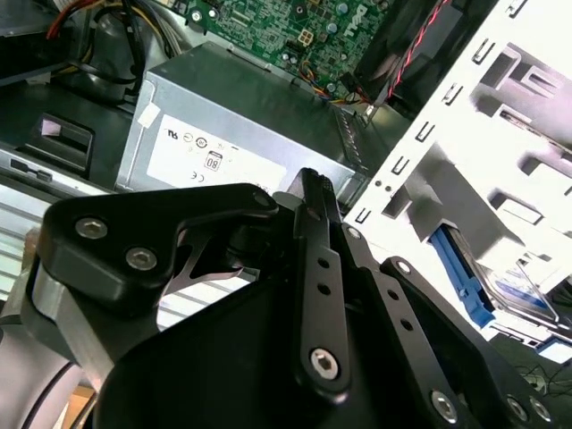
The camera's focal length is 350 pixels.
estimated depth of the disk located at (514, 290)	0.316 metres.
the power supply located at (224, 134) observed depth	0.206 metres.
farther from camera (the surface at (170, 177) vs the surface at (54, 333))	The surface at (170, 177).
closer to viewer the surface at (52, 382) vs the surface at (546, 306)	The surface at (546, 306).
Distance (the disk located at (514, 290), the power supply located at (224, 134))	0.290 metres.
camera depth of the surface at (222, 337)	0.069 metres.
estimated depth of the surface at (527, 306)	0.302 metres.
